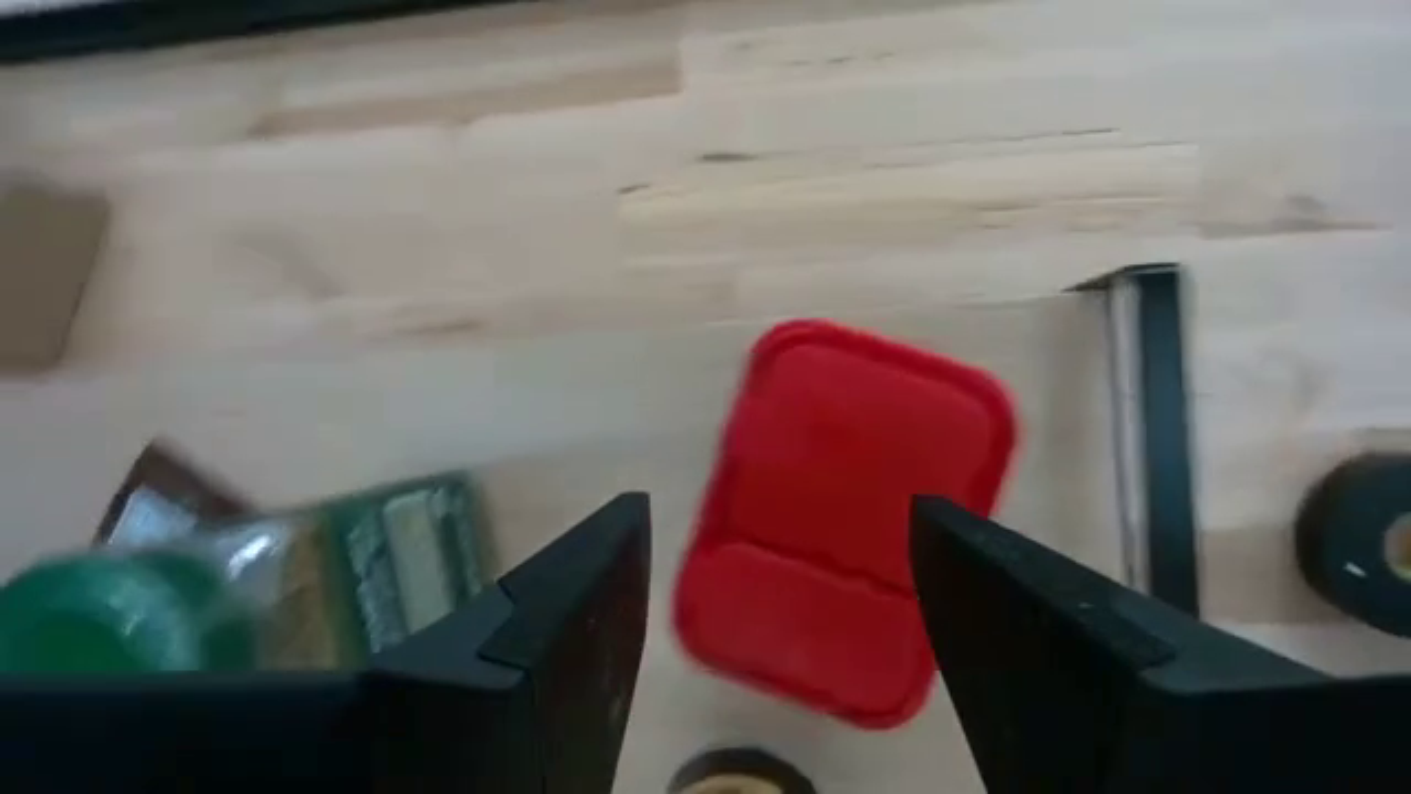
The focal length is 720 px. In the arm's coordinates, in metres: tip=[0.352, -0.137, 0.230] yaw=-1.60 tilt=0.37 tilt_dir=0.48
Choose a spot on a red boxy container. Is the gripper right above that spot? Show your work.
Red boxy container: at (869, 422)
Going straight down, the gripper lands at: (796, 505)
Error right in the picture ~ 0.013 m
Error up in the picture ~ 0.014 m
Picture right, in the arm's axes = (cos(yaw), sin(yaw)) = (cos(-1.60), sin(-1.60)) = (-0.029, -1.000)
Picture up, in the arm's axes = (-sin(yaw), cos(yaw)) = (1.000, -0.029)
Move = error right * picture right + error up * picture up = 0.013 * (-0.029, -1.000) + 0.014 * (1.000, -0.029) = (0.014, -0.013) m
Goal = tip + move = (0.352, -0.137) + (0.014, -0.013) = (0.366, -0.150) m
Distance to move = sqrt(0.014**2 + (-0.013)**2) = 0.019 m
Lined up (within 0.02 m)? 0.019 < 0.02, so yes
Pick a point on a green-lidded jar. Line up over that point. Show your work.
Green-lidded jar: at (104, 614)
Going straight down, the gripper lands at: (796, 505)
Error right in the picture ~ -0.108 m
Error up in the picture ~ -0.017 m
Picture right, in the arm's axes = (cos(yaw), sin(yaw)) = (cos(-1.60), sin(-1.60)) = (-0.029, -1.000)
Picture up, in the arm's axes = (-sin(yaw), cos(yaw)) = (1.000, -0.029)
Move = error right * picture right + error up * picture up = -0.108 * (-0.029, -1.000) + (-0.017) * (1.000, -0.029) = (-0.014, 0.108) m
Goal = tip + move = (0.352, -0.137) + (-0.014, 0.108) = (0.338, -0.029) m
Distance to move = sqrt((-0.014)**2 + 0.108**2) = 0.109 m
Already lined up (within 0.02 m)? 0.109 >= 0.02, so no
